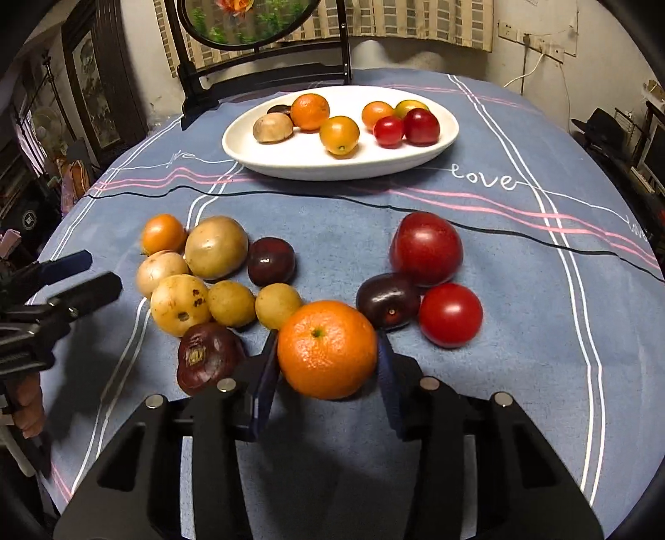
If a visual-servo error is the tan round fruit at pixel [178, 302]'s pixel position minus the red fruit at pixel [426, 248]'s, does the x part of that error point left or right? Left.
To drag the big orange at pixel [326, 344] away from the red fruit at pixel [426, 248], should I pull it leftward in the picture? Yes.
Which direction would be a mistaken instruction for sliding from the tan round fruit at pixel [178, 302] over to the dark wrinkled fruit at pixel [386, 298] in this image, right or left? Left.
